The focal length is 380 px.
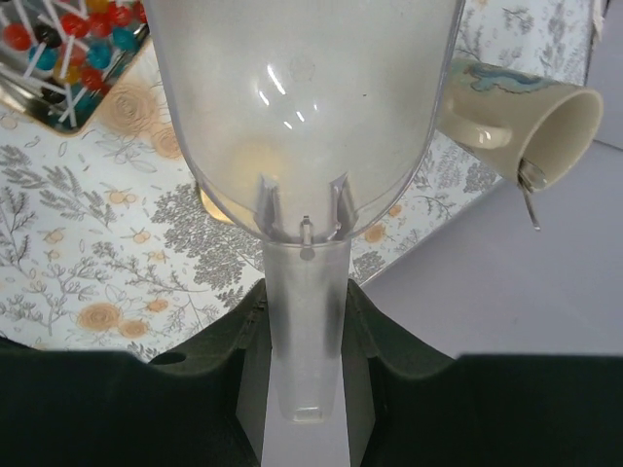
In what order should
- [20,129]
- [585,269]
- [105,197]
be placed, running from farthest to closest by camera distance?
[585,269]
[105,197]
[20,129]

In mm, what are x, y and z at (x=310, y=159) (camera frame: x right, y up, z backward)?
(0, 17, -84)

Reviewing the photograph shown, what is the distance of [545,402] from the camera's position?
3.1 cm

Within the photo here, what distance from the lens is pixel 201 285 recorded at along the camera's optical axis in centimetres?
42.5

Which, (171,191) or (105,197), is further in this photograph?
(171,191)

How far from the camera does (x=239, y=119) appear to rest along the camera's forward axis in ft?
0.26

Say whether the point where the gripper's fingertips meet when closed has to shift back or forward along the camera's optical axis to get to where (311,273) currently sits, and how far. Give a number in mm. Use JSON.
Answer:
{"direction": "back", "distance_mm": 45}

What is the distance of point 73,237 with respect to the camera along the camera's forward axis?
1.081 feet

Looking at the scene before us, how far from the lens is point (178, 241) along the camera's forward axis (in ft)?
1.24

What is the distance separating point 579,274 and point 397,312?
0.24 meters

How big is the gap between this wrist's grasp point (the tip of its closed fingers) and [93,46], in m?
0.23

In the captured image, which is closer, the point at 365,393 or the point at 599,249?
the point at 365,393

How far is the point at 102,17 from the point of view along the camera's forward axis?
240 mm

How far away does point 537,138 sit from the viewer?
0.36 meters

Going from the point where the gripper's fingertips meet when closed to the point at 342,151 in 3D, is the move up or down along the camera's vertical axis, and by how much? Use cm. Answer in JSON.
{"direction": "up", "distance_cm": 3.8}

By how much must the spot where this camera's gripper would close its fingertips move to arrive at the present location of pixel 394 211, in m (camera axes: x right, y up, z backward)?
(0.108, 0.053, -0.343)

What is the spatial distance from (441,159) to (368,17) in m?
0.43

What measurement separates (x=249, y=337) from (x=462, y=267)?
51.9 centimetres

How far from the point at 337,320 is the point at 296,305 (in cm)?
1.6

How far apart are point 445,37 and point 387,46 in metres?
0.01

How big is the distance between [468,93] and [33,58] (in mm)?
340

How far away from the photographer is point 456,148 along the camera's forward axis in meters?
0.47

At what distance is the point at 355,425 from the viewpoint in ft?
0.28

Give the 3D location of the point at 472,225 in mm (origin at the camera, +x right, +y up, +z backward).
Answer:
(245, 19, -581)

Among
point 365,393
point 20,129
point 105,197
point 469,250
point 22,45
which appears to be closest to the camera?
point 365,393

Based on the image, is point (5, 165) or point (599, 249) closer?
point (5, 165)

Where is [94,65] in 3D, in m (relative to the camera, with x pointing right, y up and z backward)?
(-0.145, 0.116, -0.254)
